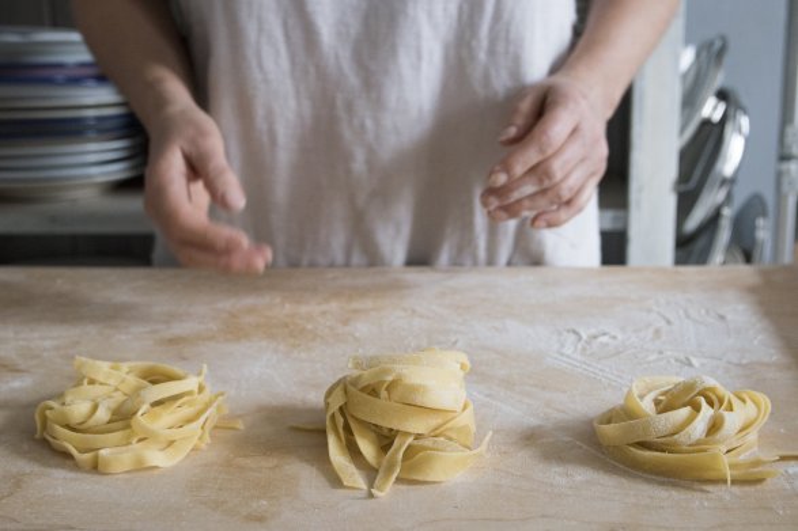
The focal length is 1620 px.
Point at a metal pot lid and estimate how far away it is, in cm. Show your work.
Location: (710, 163)
Opposite edges: (681, 242), (734, 94)
Size in the image = sqrt((734 - 681)**2 + (242 - 94)**2) = 157 px
Real size ~ 18.7 cm
Distance from the camera = focal length * real size / size in the image = 1620 * 18.7 / 157 = 193.0 cm
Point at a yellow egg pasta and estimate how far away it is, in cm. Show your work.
Location: (131, 414)
Opposite edges: (36, 420), (226, 409)
Size in the image = sqrt((226 - 36)**2 + (420 - 409)**2) = 190 px
Real size ~ 11.2 cm
Distance from the camera = focal length * real size / size in the image = 1620 * 11.2 / 190 = 95.5 cm
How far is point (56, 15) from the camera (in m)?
1.835
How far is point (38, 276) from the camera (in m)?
1.240
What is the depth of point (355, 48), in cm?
123.9
